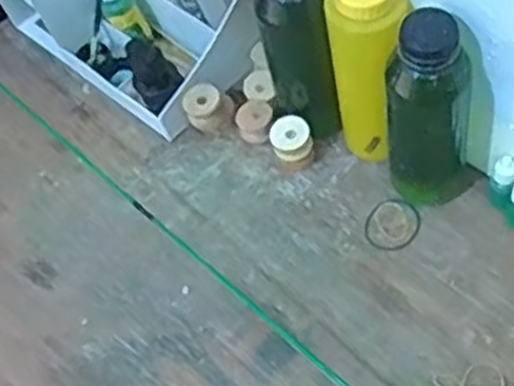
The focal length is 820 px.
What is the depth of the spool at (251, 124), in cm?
73.0
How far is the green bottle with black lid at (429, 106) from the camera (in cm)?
62.2
